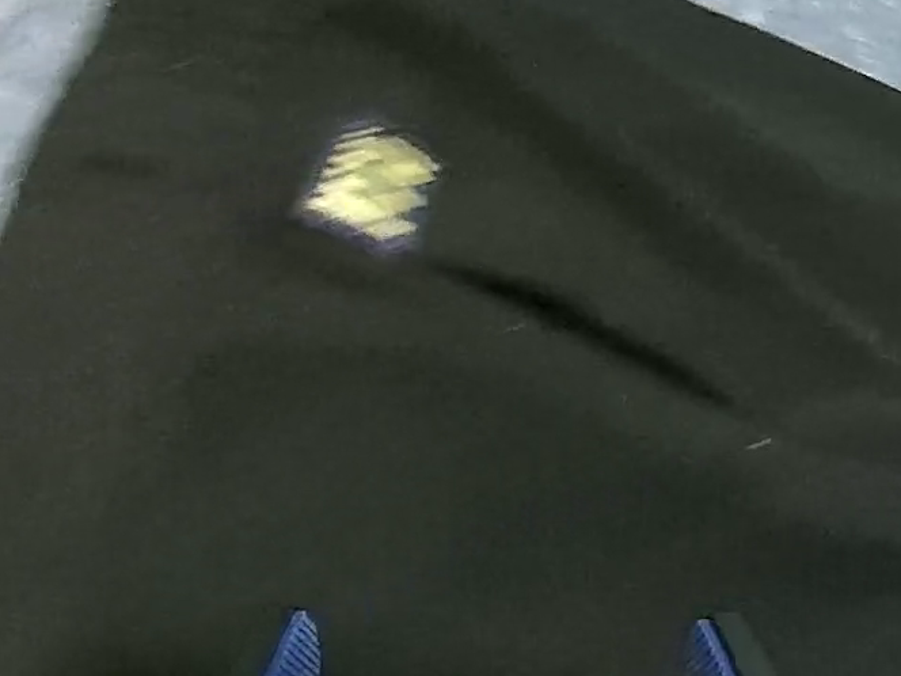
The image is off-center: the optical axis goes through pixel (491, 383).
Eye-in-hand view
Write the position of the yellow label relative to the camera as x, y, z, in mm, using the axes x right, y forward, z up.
(-33, 203, 53)
